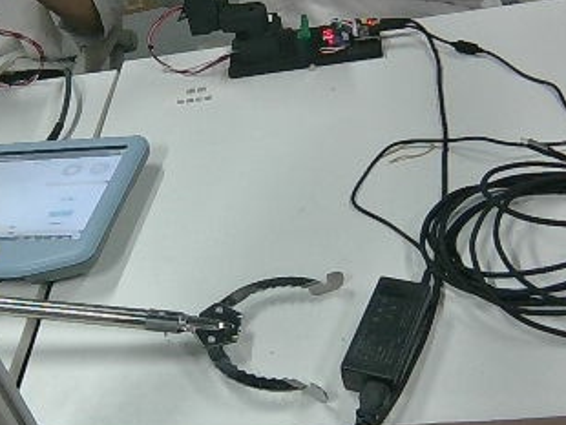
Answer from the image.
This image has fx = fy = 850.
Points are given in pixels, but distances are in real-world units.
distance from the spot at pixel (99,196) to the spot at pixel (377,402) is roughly 392 mm
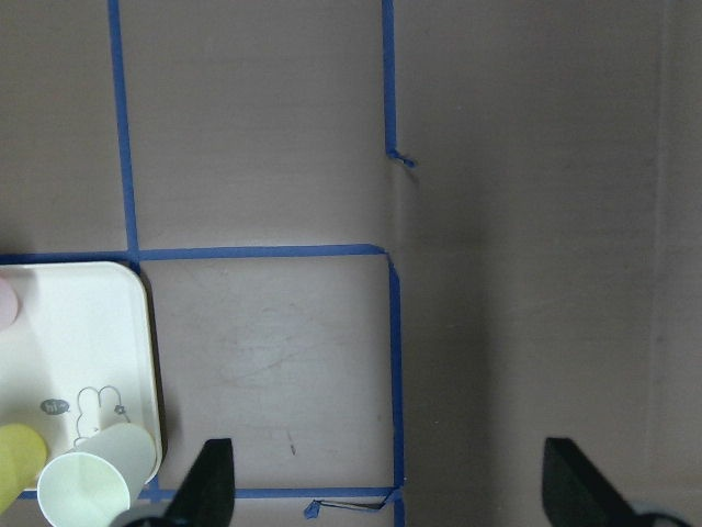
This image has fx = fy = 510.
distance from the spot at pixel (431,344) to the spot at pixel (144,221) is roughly 289 mm
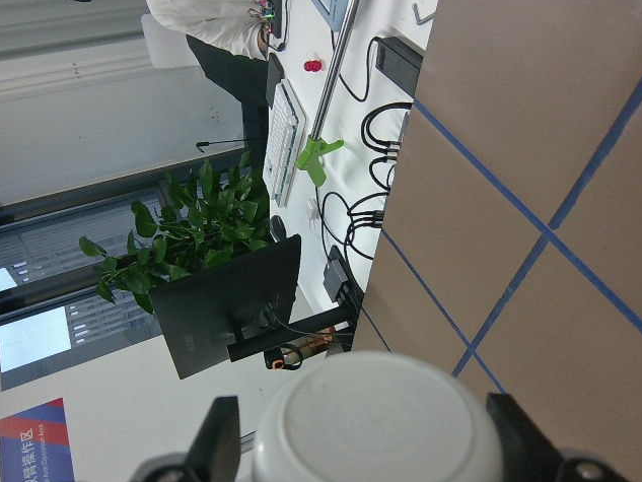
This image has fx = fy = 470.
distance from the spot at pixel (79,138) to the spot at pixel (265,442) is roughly 3873 mm
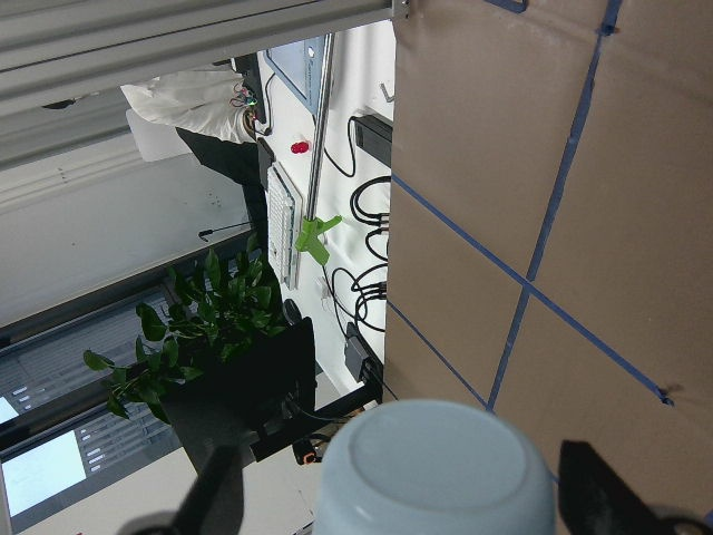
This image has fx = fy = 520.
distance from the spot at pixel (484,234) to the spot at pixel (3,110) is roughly 438 mm
